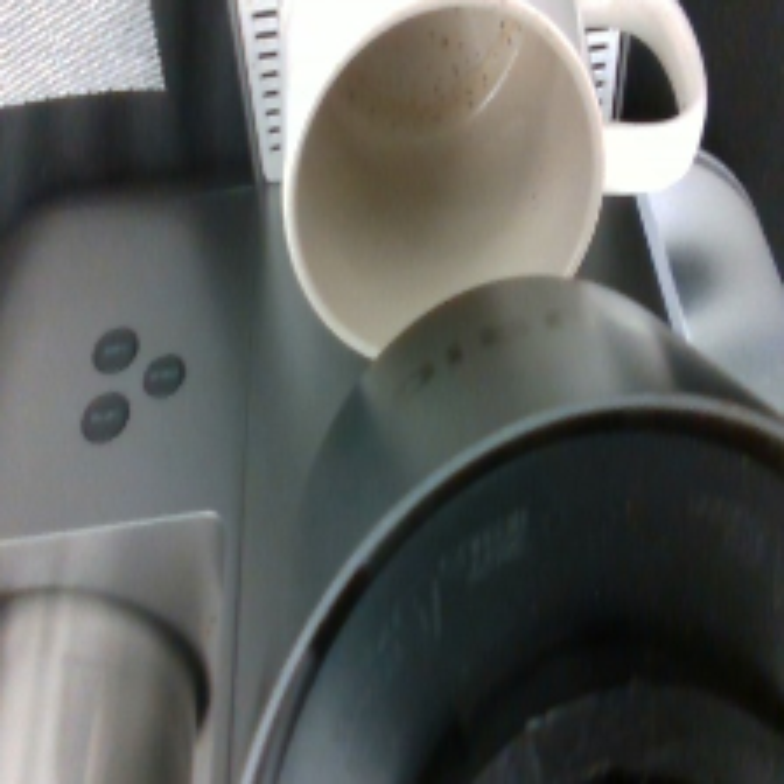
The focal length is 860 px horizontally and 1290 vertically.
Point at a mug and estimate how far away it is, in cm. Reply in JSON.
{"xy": [435, 152], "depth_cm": 33.0}
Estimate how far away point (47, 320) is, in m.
0.328
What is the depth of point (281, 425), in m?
0.292
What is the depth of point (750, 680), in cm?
11.0
